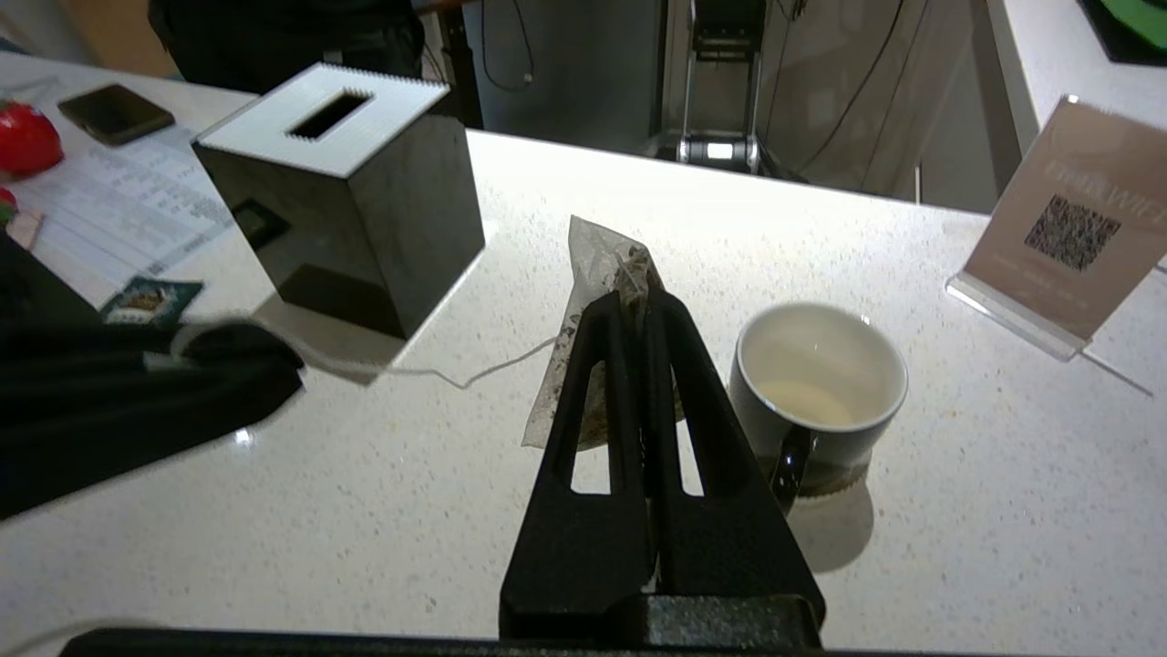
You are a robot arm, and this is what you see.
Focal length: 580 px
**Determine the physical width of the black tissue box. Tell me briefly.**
18.4 cm, roughly.

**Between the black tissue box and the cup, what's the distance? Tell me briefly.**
Looks like 31.2 cm.

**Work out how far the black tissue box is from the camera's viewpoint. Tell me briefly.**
About 36.4 cm from the camera.

